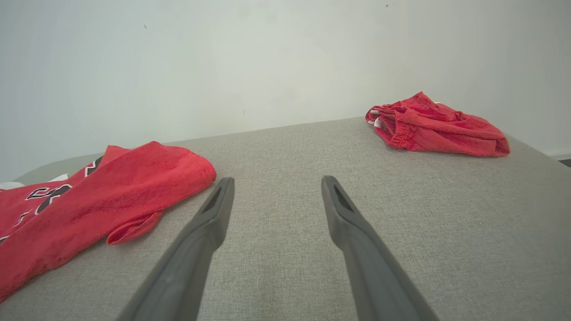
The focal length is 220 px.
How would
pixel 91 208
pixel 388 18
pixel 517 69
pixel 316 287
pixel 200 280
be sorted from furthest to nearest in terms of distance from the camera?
pixel 517 69, pixel 388 18, pixel 91 208, pixel 316 287, pixel 200 280

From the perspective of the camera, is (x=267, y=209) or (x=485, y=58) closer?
(x=267, y=209)

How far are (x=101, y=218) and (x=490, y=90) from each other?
34.09 inches

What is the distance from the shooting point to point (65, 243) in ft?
0.708

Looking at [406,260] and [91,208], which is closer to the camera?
[406,260]

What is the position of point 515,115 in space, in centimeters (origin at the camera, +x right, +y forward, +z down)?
(67.1, 60.4, -12.5)

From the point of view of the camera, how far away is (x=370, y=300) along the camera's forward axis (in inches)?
2.33

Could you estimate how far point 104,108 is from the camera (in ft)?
1.986

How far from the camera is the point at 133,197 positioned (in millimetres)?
236

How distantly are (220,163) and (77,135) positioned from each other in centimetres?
62.2

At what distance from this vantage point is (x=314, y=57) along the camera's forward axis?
540 mm

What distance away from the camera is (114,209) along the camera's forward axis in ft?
0.752

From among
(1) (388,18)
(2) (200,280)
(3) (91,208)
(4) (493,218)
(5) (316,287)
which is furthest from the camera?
(1) (388,18)

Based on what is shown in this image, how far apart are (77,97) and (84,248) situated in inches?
22.97

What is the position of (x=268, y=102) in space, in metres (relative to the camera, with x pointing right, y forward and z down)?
(-0.043, 0.594, -0.152)

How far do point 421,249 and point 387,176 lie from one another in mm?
97

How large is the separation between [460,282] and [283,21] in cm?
55.3

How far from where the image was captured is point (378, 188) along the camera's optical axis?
249mm

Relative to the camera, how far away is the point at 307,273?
0.182 metres

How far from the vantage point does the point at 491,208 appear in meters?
0.211

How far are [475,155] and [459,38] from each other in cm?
41.5

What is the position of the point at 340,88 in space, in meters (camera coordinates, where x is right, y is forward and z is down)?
(0.147, 0.575, -0.184)
